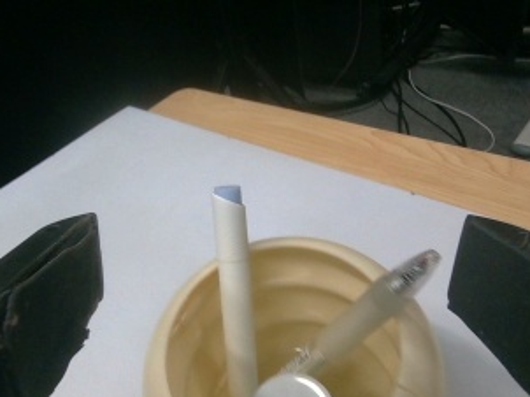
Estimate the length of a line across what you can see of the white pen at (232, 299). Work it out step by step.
Actual size ~ 1.1 cm
Edge pixels: (222, 300), (250, 298)
Apparent size = sqrt((250 - 222)**2 + (300 - 298)**2) = 28 px
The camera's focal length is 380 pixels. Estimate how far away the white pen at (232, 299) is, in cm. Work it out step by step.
Distance from the camera = focal length * actual size / apparent size = 380 * 1.1 / 28 = 14.9 cm
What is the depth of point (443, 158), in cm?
34.3
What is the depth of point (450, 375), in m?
0.196
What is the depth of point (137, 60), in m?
0.639
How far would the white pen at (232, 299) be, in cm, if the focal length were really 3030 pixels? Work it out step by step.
Distance from the camera = focal length * actual size / apparent size = 3030 * 1.1 / 28 = 119.0 cm
